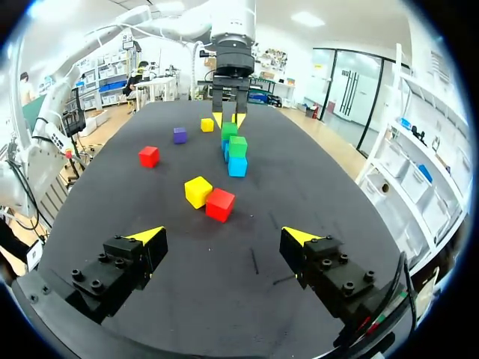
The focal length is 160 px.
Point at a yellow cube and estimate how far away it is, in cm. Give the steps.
Position in the image: (198, 188)
Opposite edges: (187, 200), (208, 182)
Apparent size = √((208 − 187)² + (200 − 182)²) = 28 px
True size ≈ 4.1 cm
Depth = focal length × true size ÷ apparent size = 160 × 4.1 ÷ 28 = 23.4 cm
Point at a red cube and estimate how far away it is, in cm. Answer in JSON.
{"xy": [220, 202], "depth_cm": 20.3}
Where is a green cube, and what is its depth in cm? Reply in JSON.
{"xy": [238, 145], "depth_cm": 27.6}
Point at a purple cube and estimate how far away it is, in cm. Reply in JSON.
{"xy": [180, 137], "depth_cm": 36.5}
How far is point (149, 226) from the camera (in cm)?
18.8
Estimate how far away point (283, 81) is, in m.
3.997
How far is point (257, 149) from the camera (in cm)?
39.1
